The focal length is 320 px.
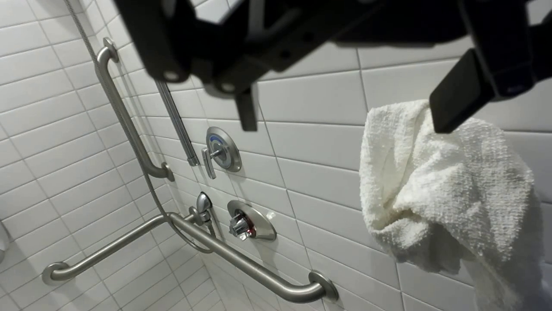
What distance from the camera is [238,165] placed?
0.687 metres

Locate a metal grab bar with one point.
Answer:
(258, 272)
